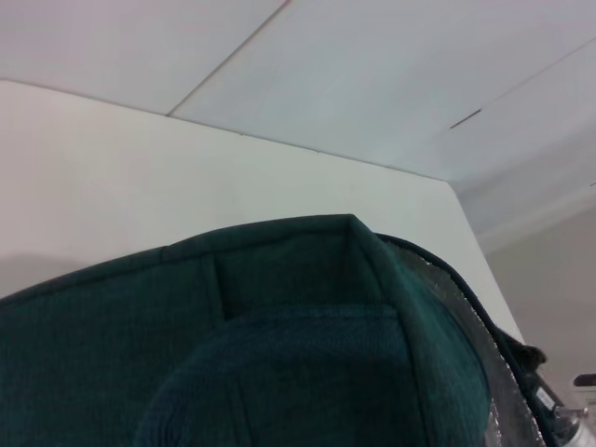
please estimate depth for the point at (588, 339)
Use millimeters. 1488 mm.
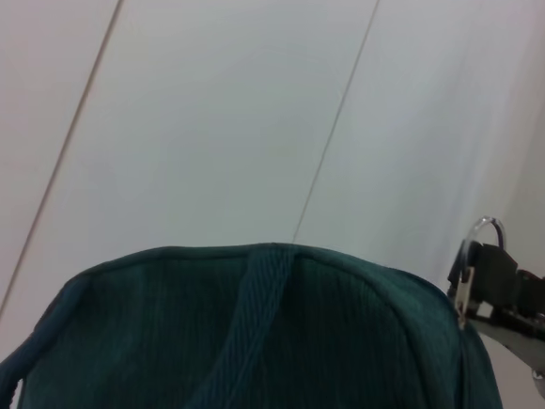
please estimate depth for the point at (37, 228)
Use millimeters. 430 mm.
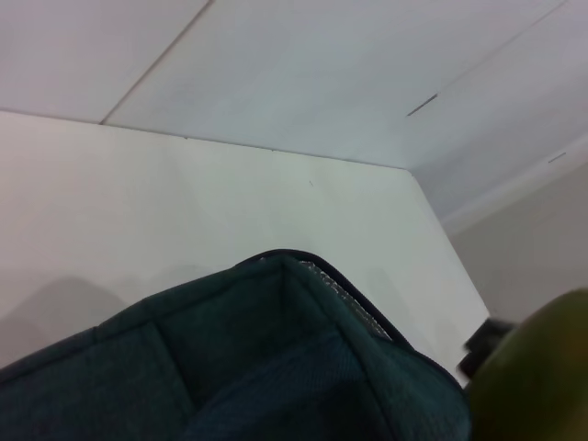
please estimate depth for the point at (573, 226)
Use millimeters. 1461 mm.
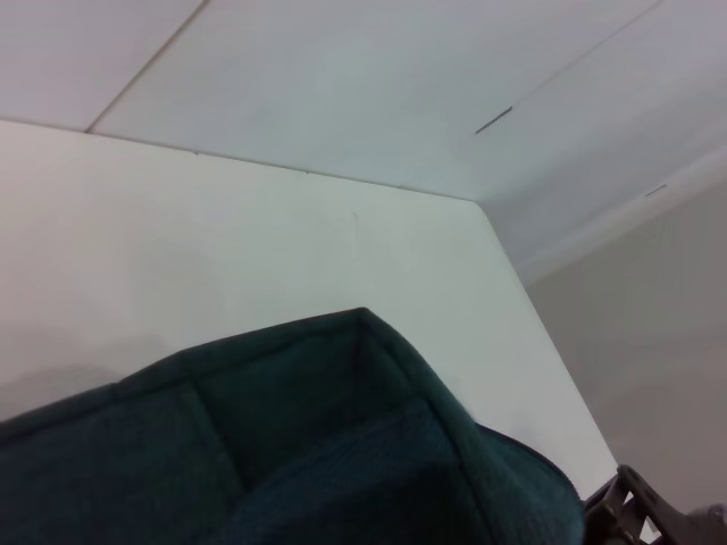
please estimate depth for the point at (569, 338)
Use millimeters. 1594 mm.
